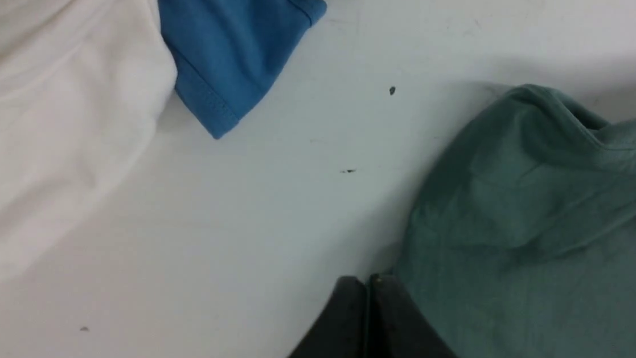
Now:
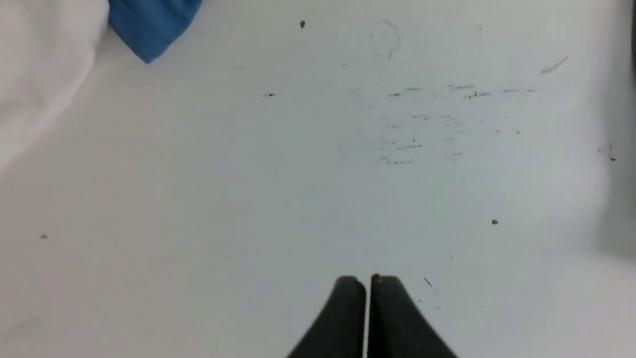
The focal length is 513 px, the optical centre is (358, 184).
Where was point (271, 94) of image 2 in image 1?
[351, 171]
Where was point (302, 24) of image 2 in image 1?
[392, 90]
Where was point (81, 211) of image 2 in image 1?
[129, 301]
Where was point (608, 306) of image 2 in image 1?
out of view
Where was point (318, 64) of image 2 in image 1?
[405, 137]
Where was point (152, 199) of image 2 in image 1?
[210, 288]
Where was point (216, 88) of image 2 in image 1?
[289, 162]
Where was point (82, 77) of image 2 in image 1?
[140, 150]
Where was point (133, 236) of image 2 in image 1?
[185, 330]
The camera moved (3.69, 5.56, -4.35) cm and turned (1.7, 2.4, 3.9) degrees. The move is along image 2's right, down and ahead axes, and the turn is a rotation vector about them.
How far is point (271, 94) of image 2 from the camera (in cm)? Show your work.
Same point in image 1: (351, 171)
Lens distortion: small
Corrected for the turn = (351, 171) rotated by (-1.7, -2.4, -3.9) degrees = (329, 187)
Parallax in y = 187 - 94 = 93 px
Pixels from centre = 187 - 184 = 3 px
Depth = (focal length * move down - pixels from centre * move ahead) / parallax = (513 * 5.56 - 3 * (-4.35)) / 93 = (2852.28 - (-13.05)) / 93 = 2865.33 / 93 = 30.8 cm
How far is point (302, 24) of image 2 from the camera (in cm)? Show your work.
Same point in image 1: (392, 90)
Lens distortion: small
Corrected for the turn = (392, 90) rotated by (-1.7, -2.4, -3.9) degrees = (364, 104)
Parallax in y = 104 - 24 = 80 px
Pixels from centre = 104 - 184 = -80 px
Depth = (focal length * move down - pixels from centre * move ahead) / parallax = (513 * 5.56 - (-80) * (-4.35)) / 80 = (2852.28 - 348) / 80 = 2504.28 / 80 = 31.3 cm
